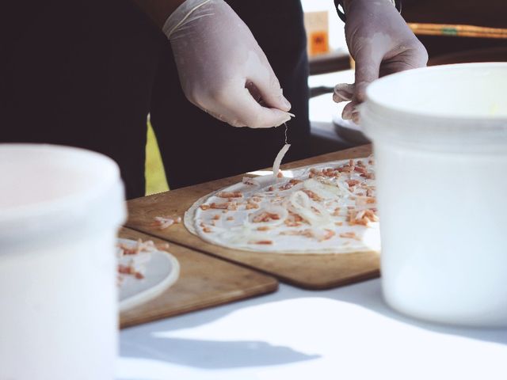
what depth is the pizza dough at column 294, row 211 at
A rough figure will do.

Roughly 1.8 m from the viewpoint.

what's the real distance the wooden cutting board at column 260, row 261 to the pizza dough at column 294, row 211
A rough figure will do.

Straight line: 0.2 m.

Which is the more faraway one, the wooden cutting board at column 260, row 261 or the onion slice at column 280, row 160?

I'd go with the onion slice.

